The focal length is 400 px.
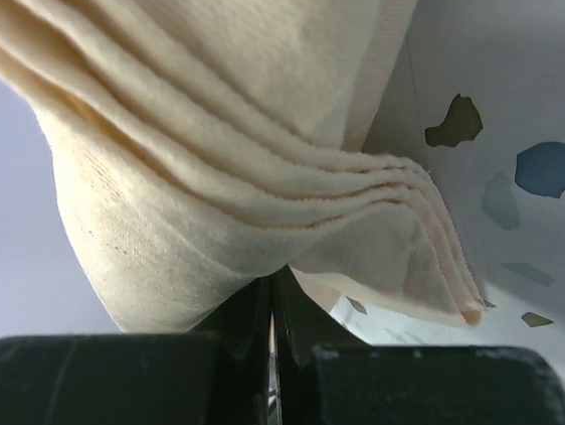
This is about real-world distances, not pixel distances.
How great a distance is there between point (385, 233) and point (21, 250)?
686 mm

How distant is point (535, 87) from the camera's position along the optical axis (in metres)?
0.072

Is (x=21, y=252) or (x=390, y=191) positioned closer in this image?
(x=390, y=191)

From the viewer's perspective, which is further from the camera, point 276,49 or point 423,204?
point 423,204

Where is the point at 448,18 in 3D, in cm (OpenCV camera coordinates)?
(3.2, -3.8, 7.8)

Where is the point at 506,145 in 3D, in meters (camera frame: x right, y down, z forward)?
(0.048, -0.014, 0.085)

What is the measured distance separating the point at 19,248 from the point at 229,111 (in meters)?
0.689

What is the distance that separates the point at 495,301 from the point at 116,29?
12.3 cm

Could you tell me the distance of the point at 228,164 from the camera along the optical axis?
75 millimetres

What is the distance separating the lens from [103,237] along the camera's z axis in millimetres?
93

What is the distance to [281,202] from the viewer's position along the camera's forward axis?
8.1cm

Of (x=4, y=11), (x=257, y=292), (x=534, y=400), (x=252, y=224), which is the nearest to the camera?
(x=534, y=400)

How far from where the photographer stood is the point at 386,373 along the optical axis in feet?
0.104

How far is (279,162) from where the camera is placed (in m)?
0.078

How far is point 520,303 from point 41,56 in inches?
5.04

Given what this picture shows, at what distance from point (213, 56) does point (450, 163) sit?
0.065 meters

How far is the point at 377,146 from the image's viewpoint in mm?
121

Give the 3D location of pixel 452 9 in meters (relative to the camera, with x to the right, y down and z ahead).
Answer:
(0.032, -0.039, 0.076)

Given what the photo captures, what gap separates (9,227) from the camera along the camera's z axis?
60.1 cm

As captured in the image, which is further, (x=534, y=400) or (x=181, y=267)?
(x=181, y=267)

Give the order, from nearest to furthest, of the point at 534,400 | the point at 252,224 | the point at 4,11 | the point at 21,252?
1. the point at 534,400
2. the point at 4,11
3. the point at 252,224
4. the point at 21,252

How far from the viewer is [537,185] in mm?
84
